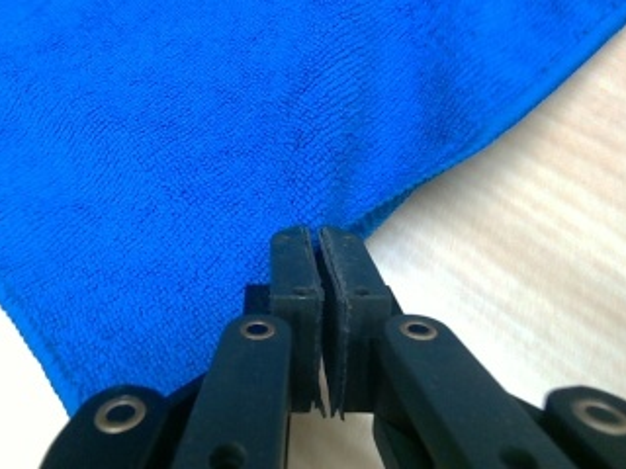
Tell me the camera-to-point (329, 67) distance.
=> ~133mm
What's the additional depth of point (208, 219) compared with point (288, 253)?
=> ~23mm
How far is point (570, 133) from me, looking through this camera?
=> ~142mm
